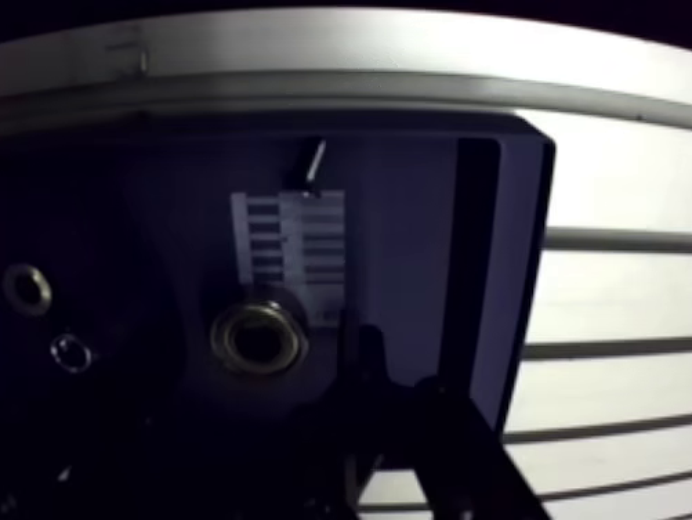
range to the bearing at 257,335 (centimeters): 18
measured depth of pixel 416,190 (centimeters): 16
pixel 341,47 camera range (centimeters): 15
measured depth of pixel 339,210 (centimeters): 17
pixel 439,303 camera depth (centimeters): 18
pixel 265,405 camera range (centimeters): 20
